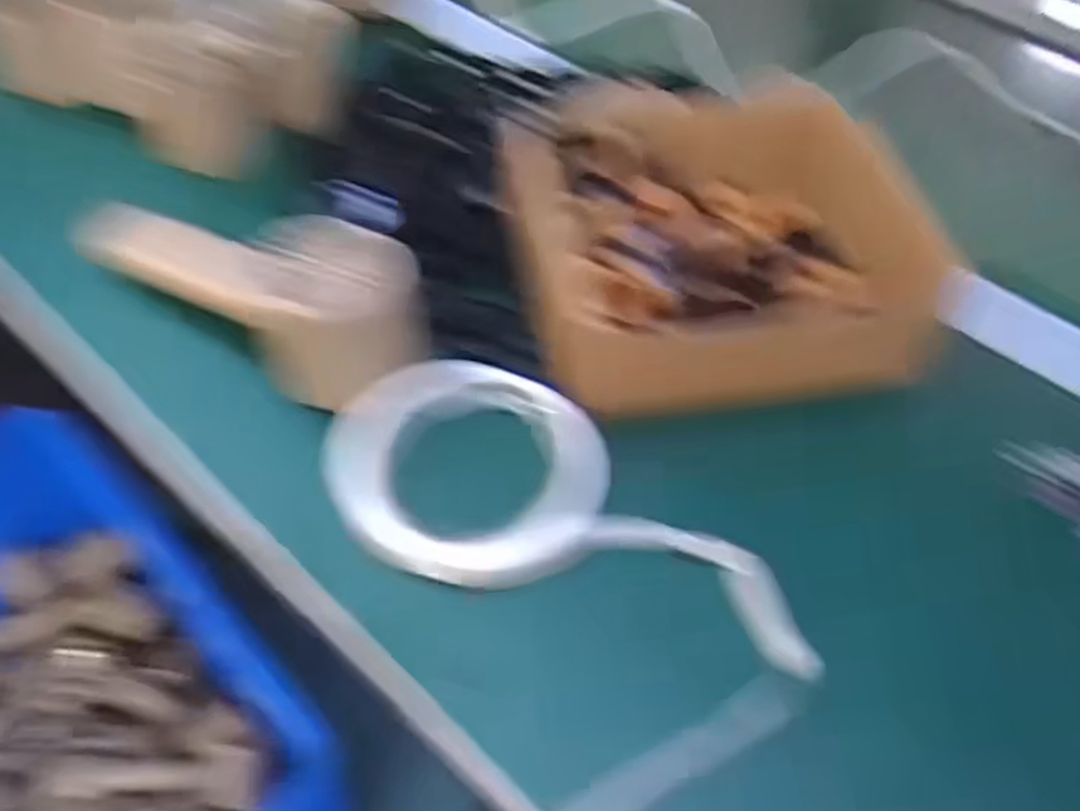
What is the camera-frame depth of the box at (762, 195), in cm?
40.8
